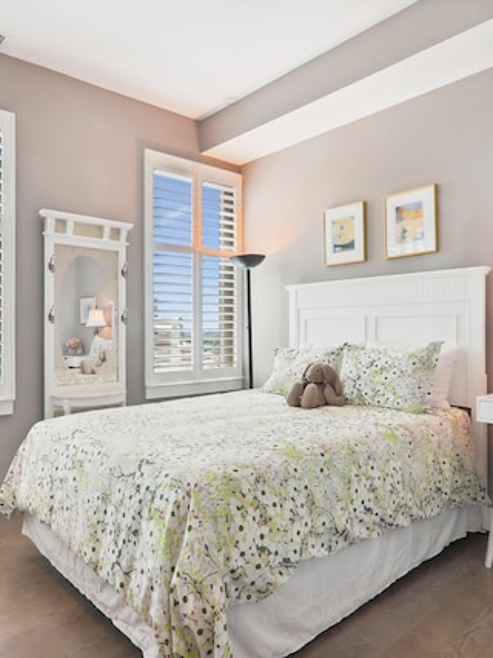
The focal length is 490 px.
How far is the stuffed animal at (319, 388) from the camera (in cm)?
302.9
